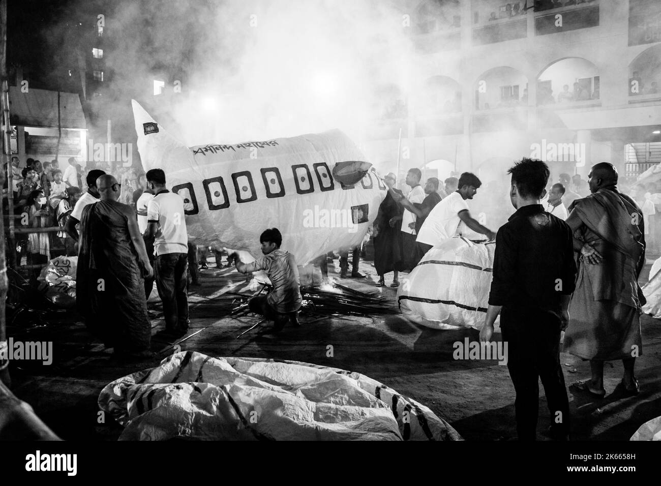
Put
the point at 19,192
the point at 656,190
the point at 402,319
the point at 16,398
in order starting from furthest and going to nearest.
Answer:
1. the point at 656,190
2. the point at 19,192
3. the point at 402,319
4. the point at 16,398

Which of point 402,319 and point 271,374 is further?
point 402,319

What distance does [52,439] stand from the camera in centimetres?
163

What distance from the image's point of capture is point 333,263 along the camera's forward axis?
392 inches

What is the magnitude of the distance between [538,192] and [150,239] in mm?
3655

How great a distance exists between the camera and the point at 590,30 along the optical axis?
16.8m

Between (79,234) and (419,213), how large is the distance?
4711 mm

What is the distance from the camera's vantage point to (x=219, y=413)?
2.47m

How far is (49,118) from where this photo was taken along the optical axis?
2194 cm

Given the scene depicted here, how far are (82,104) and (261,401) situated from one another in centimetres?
2371

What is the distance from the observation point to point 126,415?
9.54 feet

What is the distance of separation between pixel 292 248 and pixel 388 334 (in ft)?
5.35

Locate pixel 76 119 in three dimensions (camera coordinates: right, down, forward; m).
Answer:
(-11.99, -5.83, 22.30)

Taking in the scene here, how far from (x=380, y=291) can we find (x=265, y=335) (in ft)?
8.85

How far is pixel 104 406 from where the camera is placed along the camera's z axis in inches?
117

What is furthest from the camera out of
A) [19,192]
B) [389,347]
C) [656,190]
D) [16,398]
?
[656,190]

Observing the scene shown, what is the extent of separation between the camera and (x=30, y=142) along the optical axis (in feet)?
73.1

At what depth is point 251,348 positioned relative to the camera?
4488 millimetres

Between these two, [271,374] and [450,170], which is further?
[450,170]

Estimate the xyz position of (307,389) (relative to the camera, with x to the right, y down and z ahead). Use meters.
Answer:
(-0.14, 0.89, 2.87)

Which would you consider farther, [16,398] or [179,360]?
[179,360]

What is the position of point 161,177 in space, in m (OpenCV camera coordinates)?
(-1.72, -0.67, 4.81)

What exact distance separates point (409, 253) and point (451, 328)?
9.82 feet
